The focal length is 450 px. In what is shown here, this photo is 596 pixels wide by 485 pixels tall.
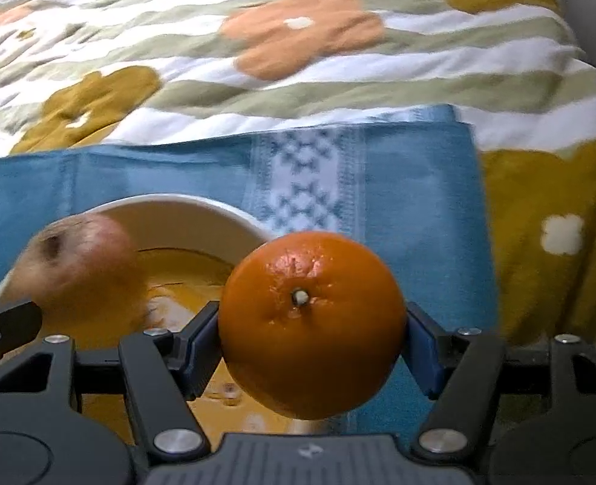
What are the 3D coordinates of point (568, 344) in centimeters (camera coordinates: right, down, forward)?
(5.8, 2.3, 8.3)

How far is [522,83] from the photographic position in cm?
54.0

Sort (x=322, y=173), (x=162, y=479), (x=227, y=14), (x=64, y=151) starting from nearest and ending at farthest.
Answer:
(x=162, y=479)
(x=322, y=173)
(x=64, y=151)
(x=227, y=14)

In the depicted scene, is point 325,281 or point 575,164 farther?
point 575,164

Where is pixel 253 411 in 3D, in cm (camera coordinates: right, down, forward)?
(-2.1, 7.9, 20.1)

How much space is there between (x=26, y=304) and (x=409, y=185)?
0.695 ft

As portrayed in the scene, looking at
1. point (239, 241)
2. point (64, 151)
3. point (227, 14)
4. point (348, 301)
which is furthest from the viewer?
point (227, 14)

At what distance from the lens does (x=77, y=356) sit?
0.293ft

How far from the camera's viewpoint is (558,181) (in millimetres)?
445

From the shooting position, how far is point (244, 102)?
0.645 metres

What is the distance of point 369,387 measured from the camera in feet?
0.390

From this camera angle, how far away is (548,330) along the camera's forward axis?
1.374 feet

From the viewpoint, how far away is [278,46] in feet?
2.265

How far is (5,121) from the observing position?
75.0 centimetres

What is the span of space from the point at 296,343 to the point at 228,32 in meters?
0.742

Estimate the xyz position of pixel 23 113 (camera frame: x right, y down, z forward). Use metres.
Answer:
(-0.538, -0.240, 0.738)

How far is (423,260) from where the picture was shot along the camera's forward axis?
231 mm

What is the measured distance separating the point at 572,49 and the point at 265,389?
0.691m

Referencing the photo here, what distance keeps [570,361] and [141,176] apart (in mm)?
292

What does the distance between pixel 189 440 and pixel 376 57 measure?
2.218 feet

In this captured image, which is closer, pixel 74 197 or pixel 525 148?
pixel 74 197

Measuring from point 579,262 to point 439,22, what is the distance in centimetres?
47.6

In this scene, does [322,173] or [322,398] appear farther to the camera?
[322,173]
